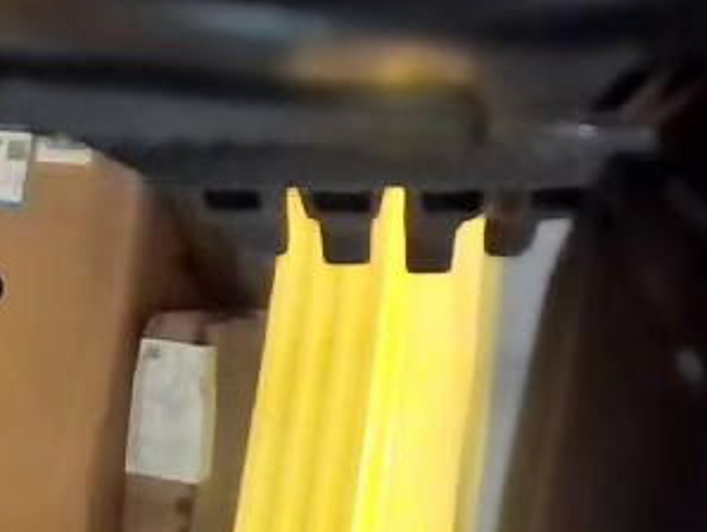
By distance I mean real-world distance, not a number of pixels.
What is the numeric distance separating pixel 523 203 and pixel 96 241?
43.9cm

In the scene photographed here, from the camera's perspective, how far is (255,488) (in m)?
0.26

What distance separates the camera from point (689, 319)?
48mm

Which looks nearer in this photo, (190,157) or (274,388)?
(190,157)

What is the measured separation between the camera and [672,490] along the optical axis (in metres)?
0.05

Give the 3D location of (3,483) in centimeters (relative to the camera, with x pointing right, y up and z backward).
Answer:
(-25.4, -15.9, -51.1)

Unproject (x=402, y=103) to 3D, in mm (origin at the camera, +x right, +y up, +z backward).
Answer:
(4, 12, -53)

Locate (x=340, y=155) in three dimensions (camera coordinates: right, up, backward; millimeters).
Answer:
(-1, 10, -69)

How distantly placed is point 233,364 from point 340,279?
282 mm

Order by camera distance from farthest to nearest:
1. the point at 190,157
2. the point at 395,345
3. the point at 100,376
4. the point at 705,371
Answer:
the point at 100,376 → the point at 395,345 → the point at 190,157 → the point at 705,371

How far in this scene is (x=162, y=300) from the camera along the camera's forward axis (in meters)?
0.53

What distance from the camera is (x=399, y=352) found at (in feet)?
0.86

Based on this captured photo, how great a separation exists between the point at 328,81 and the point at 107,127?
2.2cm

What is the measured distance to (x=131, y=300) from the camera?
49.7cm

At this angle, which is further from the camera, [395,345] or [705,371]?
[395,345]

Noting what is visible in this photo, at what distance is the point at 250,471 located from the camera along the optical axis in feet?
0.85

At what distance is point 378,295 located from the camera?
9.85 inches

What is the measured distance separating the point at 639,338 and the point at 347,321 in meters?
0.20

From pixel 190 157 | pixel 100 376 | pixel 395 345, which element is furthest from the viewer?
pixel 100 376

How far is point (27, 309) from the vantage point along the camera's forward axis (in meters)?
0.51

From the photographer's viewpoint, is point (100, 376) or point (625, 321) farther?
point (100, 376)

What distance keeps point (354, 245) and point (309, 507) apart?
13.7cm

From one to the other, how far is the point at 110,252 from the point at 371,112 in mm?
473
